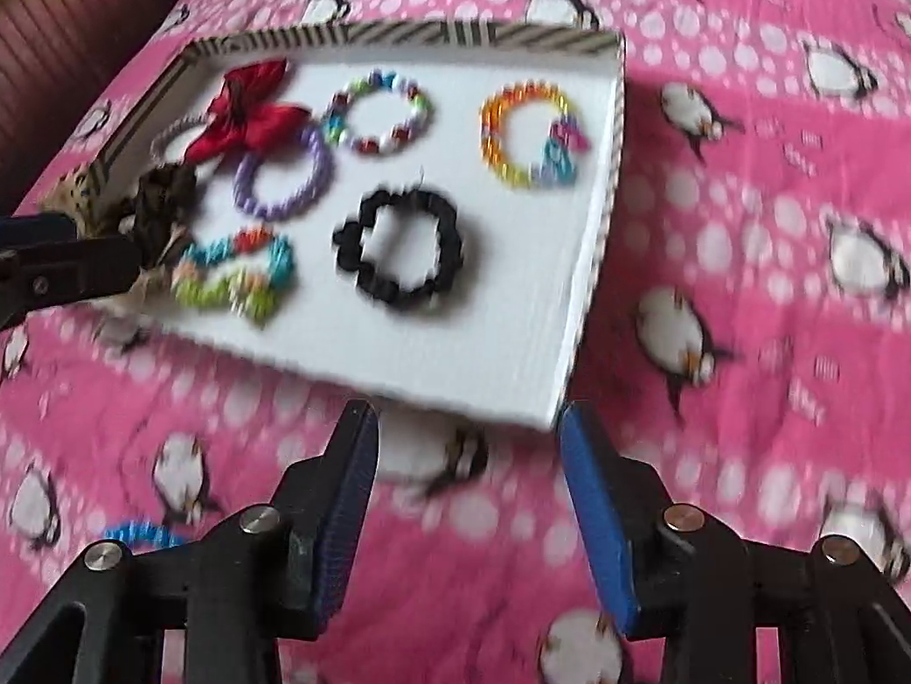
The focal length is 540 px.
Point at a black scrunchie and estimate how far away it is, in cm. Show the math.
Pixel: (375, 284)
Endpoints: (336, 250), (462, 247)
Apparent size = sqrt((462 - 336)**2 + (250 - 247)**2) = 126 px
True size ~ 5.9 cm
Distance from the camera = focal length * true size / apparent size = 540 * 5.9 / 126 = 25.3 cm
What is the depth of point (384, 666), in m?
0.166
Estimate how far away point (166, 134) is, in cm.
34.6
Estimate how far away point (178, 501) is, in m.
0.211
